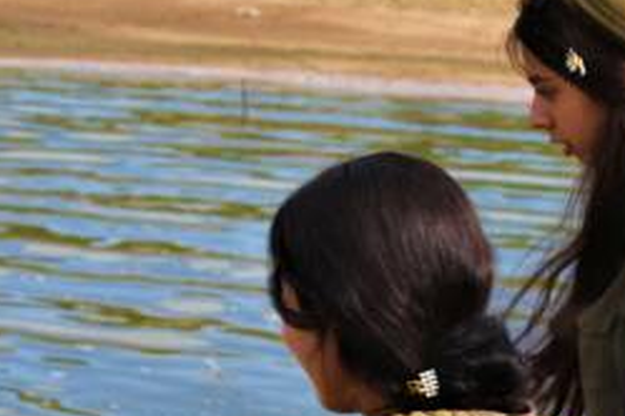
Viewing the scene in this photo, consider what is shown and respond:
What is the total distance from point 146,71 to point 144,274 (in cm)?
624

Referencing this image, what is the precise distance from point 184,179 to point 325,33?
5476mm

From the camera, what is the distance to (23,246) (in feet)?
34.5

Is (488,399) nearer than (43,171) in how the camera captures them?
Yes

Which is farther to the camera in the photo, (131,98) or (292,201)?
(131,98)

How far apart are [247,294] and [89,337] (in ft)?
3.11

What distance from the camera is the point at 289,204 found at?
2549 millimetres

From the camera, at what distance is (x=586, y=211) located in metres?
3.24

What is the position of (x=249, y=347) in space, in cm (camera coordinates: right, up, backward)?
(-21, -46, -897)

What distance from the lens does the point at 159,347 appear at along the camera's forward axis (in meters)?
8.91

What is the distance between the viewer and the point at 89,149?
1307 cm

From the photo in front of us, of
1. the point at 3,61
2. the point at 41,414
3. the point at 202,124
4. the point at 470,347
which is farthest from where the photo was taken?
the point at 3,61

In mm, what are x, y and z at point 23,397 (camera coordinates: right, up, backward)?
(-877, -575, -8209)

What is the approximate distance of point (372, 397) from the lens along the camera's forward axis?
100 inches

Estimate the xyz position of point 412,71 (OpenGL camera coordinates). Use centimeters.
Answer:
(60, 82, -1632)

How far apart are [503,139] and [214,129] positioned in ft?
4.84

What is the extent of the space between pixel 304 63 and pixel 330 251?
1399 cm

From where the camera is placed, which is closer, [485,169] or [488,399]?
[488,399]

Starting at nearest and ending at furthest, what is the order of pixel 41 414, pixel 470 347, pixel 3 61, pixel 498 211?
pixel 470 347 → pixel 41 414 → pixel 498 211 → pixel 3 61

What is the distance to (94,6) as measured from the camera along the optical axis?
60.3 ft

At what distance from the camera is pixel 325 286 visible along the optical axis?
251 cm

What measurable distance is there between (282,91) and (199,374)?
7042 mm

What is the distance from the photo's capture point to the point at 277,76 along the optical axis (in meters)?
16.1
